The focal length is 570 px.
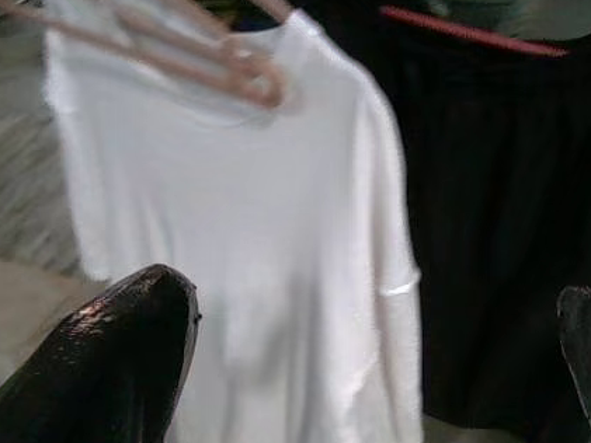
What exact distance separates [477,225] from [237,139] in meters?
0.226

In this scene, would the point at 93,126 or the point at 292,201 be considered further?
the point at 93,126

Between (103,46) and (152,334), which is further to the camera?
(103,46)

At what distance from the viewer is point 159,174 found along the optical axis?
511 mm

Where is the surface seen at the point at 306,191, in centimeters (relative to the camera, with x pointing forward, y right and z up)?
(38.6, 0.8, 2.0)

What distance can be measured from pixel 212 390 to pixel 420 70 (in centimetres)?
37.2

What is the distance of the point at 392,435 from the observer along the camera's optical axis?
0.484 m

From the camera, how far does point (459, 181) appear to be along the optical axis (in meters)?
0.478

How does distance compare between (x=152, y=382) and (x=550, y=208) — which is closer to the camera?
(x=152, y=382)

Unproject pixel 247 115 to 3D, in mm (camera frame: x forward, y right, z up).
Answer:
(388, -32, 71)

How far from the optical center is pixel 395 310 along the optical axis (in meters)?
0.400

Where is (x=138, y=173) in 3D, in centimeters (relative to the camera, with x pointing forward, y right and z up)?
(54.1, -14.6, 4.4)

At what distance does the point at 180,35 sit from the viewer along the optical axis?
41.8cm

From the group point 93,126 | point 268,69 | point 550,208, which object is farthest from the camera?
point 93,126

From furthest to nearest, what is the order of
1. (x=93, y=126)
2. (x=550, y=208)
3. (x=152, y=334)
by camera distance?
(x=93, y=126)
(x=550, y=208)
(x=152, y=334)

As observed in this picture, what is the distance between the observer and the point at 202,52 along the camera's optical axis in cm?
40.4

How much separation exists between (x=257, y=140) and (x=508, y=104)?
19.7cm

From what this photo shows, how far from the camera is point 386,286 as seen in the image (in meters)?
0.389

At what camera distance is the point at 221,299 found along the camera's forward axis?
51.3cm

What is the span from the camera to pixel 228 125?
40.9 cm

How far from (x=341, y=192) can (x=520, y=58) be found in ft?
0.608

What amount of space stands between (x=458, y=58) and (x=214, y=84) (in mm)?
188

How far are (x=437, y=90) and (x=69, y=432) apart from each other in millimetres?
430
